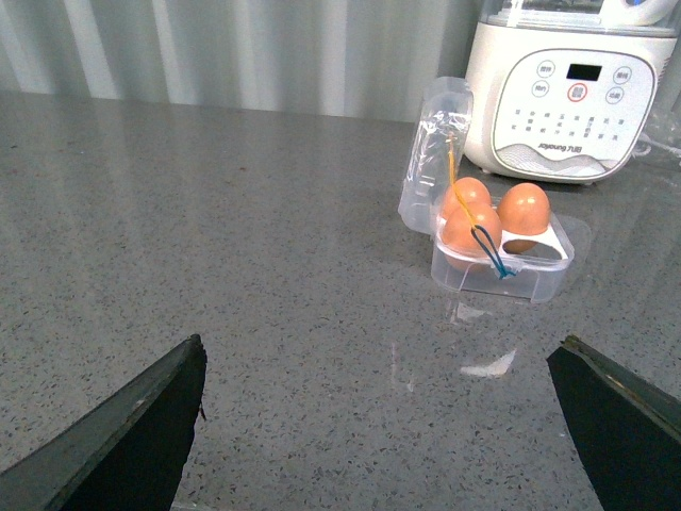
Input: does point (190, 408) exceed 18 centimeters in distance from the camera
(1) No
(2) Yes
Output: 1
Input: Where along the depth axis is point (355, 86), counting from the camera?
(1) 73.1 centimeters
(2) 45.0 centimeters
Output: 1
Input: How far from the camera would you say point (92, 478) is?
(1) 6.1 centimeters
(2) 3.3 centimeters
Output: 1
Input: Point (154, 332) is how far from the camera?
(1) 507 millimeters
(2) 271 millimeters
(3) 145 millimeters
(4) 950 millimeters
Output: 2
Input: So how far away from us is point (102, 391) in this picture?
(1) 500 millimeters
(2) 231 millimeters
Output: 2
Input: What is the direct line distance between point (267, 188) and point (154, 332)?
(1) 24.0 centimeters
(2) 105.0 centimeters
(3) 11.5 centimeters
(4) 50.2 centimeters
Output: 1
